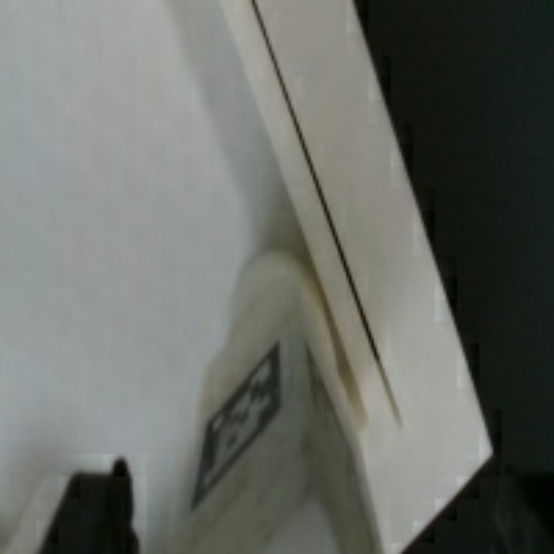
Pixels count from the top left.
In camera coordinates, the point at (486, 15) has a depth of 13.5 centimetres.
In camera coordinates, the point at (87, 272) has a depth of 14.2 centimetres.
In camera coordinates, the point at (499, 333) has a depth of 15.1 centimetres.
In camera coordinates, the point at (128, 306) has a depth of 14.4 centimetres.
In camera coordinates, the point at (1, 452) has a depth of 15.2 centimetres.
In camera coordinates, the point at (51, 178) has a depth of 13.7 centimetres.
